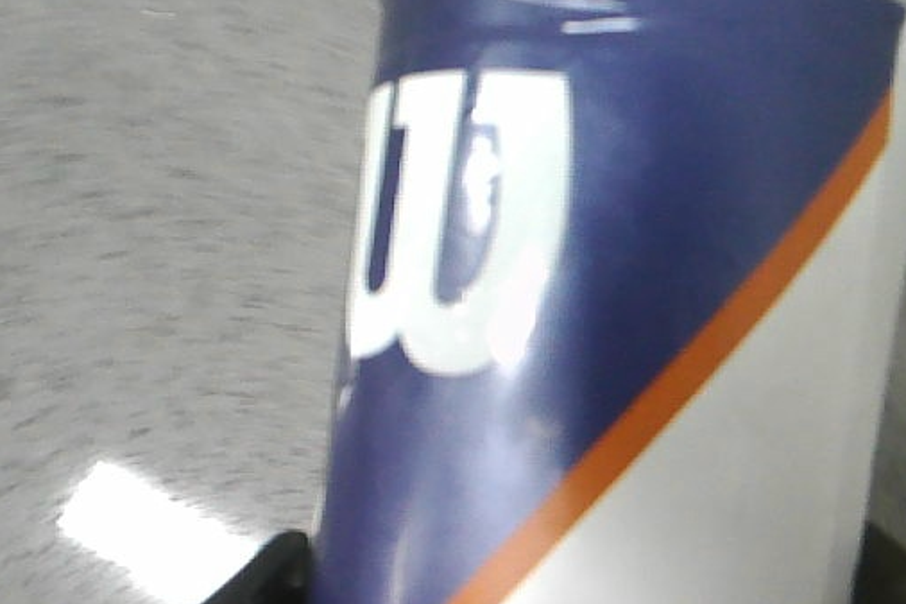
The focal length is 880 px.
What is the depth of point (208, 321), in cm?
25.8
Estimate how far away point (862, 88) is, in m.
0.089
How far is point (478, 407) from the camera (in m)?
0.086
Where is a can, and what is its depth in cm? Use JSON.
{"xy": [640, 169], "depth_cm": 8.3}
